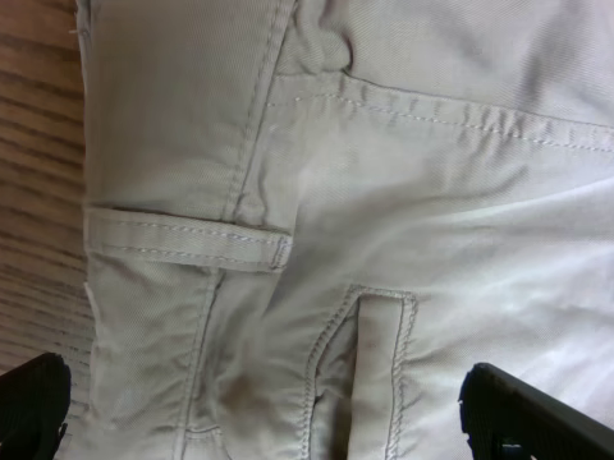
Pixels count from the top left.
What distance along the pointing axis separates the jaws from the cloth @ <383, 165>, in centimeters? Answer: Still 6.4 centimeters.
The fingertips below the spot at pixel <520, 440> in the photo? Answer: No.
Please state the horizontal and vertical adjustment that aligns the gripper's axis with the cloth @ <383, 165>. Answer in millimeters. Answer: The gripper should go 39 millimeters to the right and 31 millimeters up.
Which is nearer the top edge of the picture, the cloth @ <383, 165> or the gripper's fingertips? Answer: The cloth @ <383, 165> is closer to the top edge than the gripper's fingertips.
